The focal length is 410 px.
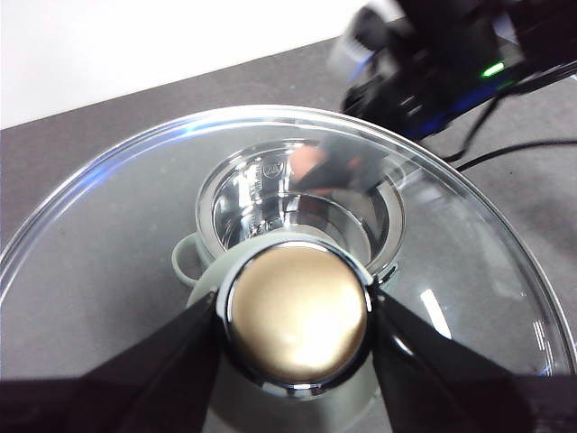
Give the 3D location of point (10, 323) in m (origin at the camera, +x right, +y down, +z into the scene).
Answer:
(-0.348, 0.130, 0.502)

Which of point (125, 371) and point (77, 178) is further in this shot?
point (77, 178)

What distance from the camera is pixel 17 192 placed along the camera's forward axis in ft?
2.116

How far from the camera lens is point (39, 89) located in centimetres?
70.8

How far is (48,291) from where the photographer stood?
53.1 cm

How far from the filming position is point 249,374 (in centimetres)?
10.4

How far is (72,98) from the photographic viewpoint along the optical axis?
29.58 inches

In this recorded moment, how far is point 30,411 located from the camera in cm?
5.2

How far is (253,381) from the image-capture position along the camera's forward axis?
0.342ft

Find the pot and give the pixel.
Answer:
(271, 204)

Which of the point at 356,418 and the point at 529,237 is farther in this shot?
the point at 529,237

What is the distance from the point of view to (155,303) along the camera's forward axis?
0.530 metres

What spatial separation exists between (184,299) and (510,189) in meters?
0.553

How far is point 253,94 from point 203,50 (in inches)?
5.26

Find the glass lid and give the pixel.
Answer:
[117, 234]

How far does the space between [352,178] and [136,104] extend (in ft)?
2.277

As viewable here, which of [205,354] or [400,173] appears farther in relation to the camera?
[400,173]

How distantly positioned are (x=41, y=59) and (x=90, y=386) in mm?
783

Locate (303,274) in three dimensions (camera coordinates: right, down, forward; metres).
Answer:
(0.002, 0.016, 0.111)
